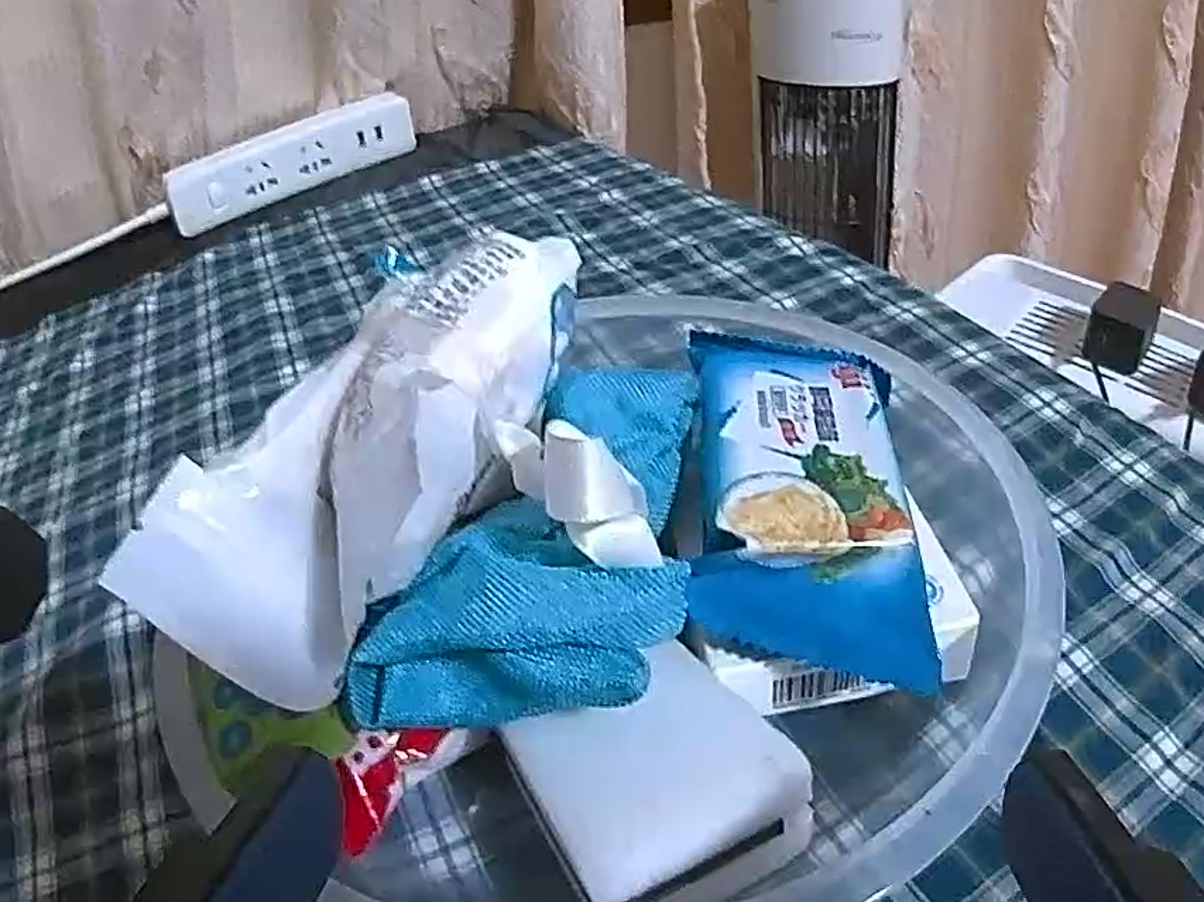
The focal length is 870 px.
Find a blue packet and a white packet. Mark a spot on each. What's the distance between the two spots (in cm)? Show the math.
Blue packet: pixel (810, 568), depth ≈ 17.2 cm
White packet: pixel (261, 555), depth ≈ 14.2 cm
Gap across the image ≈ 10.1 cm
Depth gap = 17.2 − 14.2 = 3.0 cm
Total distance = √(gap across the image² + depth gap²) = √(10.1² + 3.0²) = 10.5 cm
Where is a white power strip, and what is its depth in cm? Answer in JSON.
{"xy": [208, 192], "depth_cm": 50.2}
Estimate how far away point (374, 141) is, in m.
0.56
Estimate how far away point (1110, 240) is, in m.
0.95
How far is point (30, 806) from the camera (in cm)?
18.4
